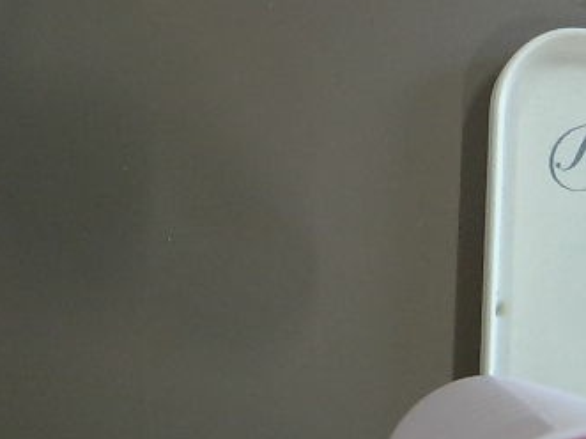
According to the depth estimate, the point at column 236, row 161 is 30 cm from the camera.
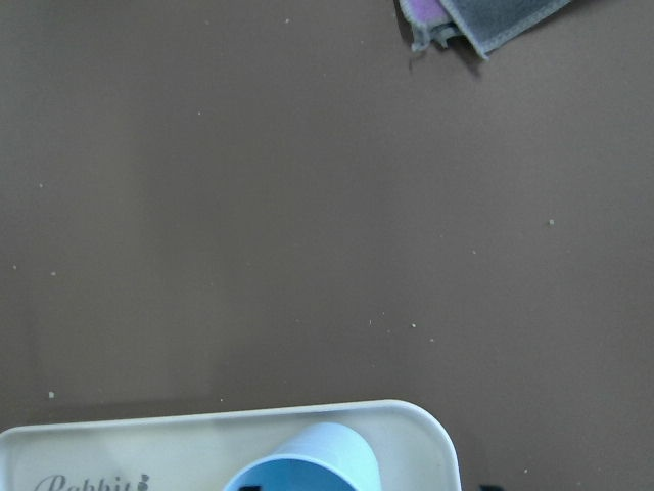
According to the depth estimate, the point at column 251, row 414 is 28 cm from the camera.
